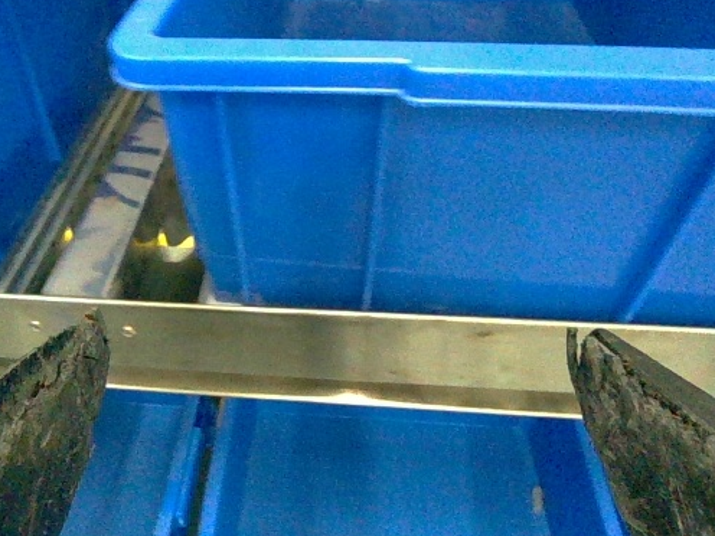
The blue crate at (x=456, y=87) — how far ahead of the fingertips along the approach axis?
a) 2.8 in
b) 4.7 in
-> b
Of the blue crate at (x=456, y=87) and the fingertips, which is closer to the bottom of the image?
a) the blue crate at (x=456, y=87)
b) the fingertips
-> b
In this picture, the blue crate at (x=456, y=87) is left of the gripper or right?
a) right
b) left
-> a
